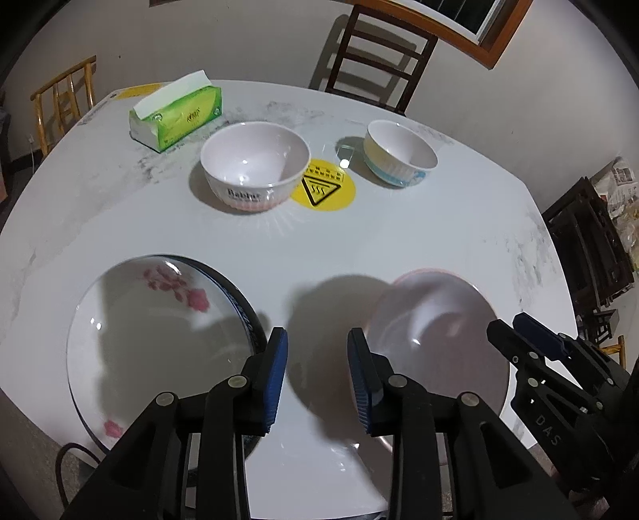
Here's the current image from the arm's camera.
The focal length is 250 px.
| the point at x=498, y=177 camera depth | 49.7 centimetres |
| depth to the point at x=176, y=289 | 18.1 centimetres |
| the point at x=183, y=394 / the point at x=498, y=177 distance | 77.0 centimetres |
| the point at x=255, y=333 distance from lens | 17.6 centimetres |
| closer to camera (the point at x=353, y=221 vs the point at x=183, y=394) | The point at x=183, y=394 |
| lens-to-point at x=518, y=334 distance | 12.0 centimetres |
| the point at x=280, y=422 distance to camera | 17.7 centimetres |
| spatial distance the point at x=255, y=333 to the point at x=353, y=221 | 17.8 centimetres |
